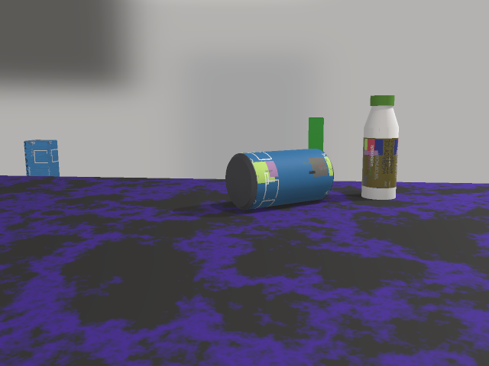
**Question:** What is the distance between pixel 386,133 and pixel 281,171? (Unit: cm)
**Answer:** 15 centimetres

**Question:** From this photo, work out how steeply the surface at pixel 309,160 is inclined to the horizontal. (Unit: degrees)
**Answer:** 48 deg

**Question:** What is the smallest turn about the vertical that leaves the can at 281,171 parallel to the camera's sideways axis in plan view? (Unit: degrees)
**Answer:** 32 deg

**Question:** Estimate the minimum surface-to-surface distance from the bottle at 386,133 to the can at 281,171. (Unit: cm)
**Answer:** 6 centimetres

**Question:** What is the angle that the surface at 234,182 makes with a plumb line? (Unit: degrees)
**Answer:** 0 deg

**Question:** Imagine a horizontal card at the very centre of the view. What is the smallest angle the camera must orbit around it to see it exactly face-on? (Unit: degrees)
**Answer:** 81 deg

